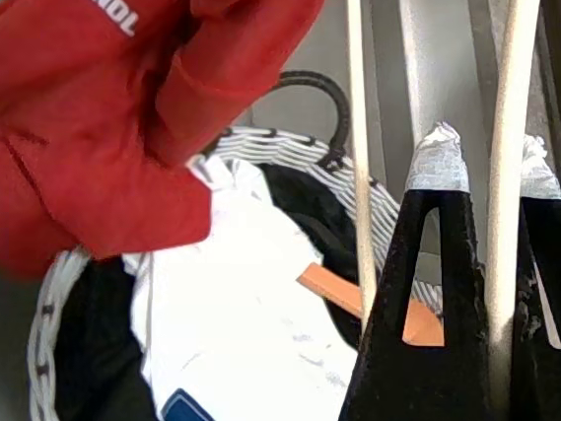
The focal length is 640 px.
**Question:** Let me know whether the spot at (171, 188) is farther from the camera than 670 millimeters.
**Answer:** No.

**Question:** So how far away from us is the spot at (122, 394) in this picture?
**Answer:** 473 millimeters.

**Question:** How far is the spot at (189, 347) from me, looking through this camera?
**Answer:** 479 millimeters.

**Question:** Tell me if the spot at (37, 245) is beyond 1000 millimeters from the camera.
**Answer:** No.

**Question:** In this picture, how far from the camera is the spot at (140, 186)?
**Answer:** 462 millimeters.

